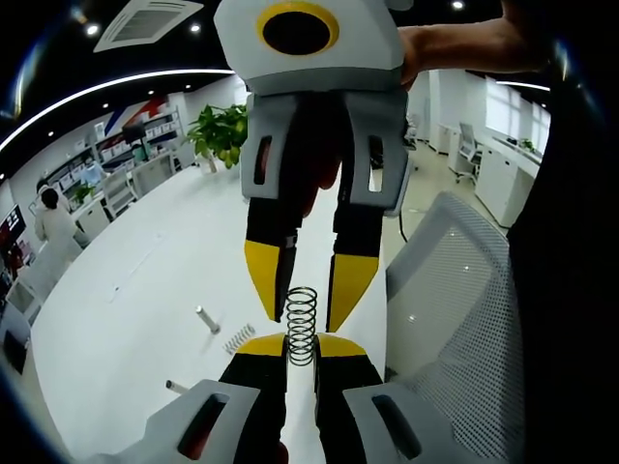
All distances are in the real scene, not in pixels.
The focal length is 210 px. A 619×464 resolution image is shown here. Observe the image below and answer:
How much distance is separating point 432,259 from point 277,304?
0.24 meters

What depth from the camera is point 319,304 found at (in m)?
0.29

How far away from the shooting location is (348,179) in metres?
0.09

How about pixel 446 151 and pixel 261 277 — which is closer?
pixel 261 277

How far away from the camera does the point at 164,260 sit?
413mm

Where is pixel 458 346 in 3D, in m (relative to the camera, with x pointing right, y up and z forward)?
(0.179, -0.123, 0.164)

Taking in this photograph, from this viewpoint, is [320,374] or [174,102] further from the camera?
[174,102]

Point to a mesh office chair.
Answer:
(464,290)

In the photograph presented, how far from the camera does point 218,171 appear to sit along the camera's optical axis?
0.94m

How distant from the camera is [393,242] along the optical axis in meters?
1.59

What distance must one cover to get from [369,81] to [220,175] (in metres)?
0.94

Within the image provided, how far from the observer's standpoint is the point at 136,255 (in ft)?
1.45

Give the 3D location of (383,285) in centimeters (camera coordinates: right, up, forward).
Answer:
(12.5, -7.1, 30.5)

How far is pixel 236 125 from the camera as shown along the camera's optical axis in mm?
636

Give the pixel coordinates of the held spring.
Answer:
(303, 328)

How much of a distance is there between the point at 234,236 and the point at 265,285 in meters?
0.38

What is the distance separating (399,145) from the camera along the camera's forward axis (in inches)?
3.08

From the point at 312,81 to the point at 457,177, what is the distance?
142.55 inches

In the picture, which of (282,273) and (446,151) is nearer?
(282,273)
